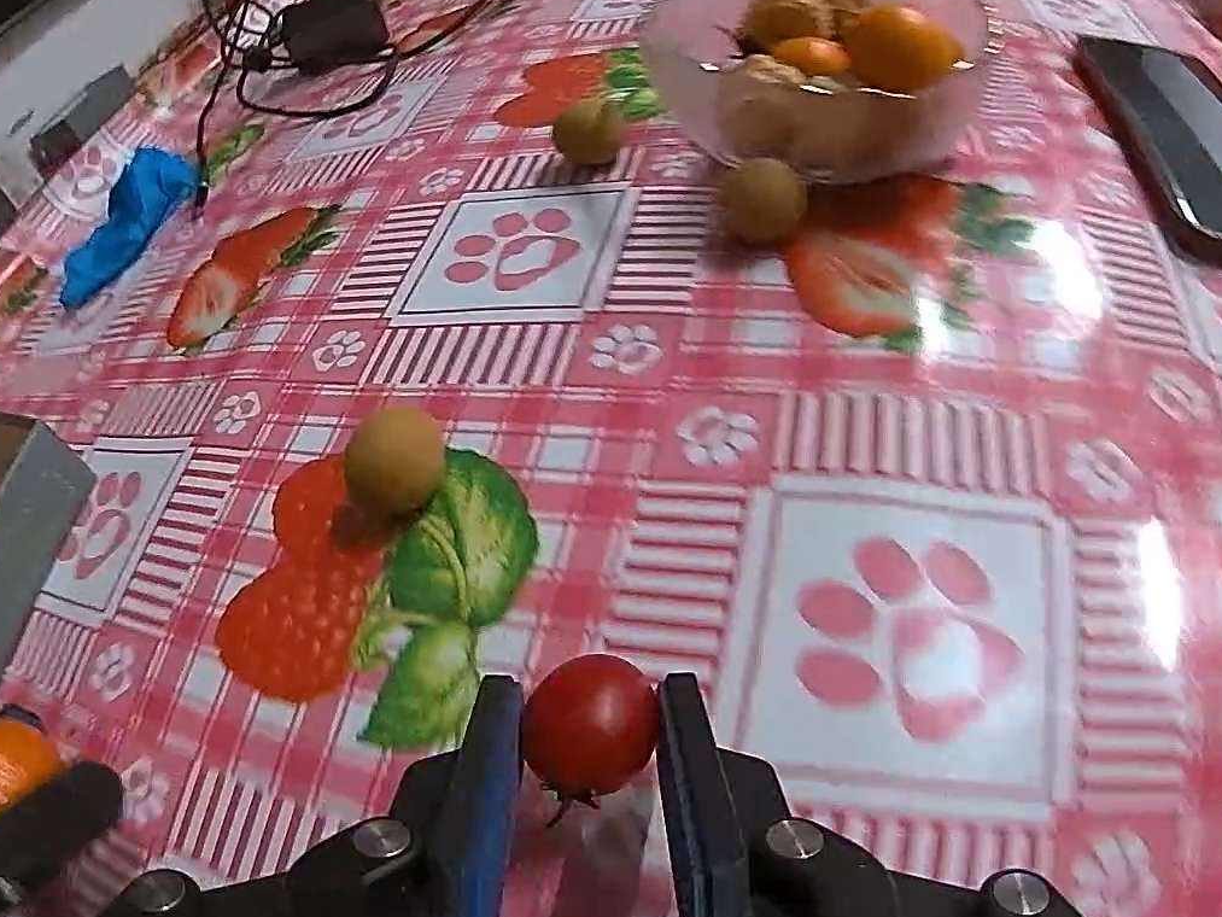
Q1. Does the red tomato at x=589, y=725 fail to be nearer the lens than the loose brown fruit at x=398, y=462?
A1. no

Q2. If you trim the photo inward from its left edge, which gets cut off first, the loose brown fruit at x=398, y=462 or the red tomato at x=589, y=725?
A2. the loose brown fruit

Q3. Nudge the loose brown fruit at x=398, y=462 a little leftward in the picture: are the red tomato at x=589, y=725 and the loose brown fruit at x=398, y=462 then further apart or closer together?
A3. further apart

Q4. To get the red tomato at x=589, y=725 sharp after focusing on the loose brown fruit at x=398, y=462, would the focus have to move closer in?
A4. yes

